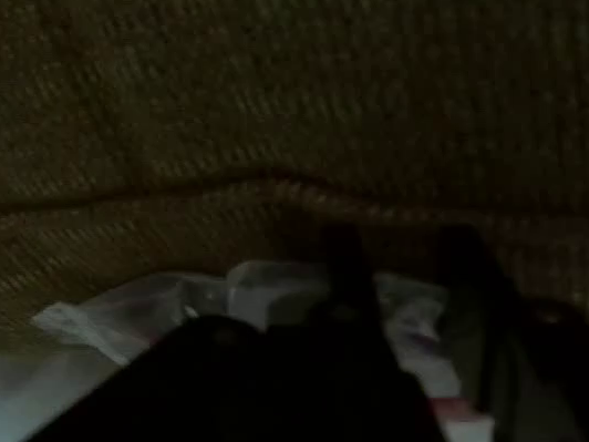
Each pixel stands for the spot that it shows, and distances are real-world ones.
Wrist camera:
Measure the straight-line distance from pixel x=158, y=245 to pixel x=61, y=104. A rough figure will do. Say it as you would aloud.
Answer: Forty-eight millimetres
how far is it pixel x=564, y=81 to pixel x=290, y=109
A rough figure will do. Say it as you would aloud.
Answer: Fifty-four millimetres
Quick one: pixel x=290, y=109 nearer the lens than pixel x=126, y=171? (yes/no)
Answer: Yes
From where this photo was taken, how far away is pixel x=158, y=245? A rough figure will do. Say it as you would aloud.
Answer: Two hundred twenty millimetres
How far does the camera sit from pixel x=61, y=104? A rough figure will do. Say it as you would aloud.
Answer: One hundred ninety-three millimetres
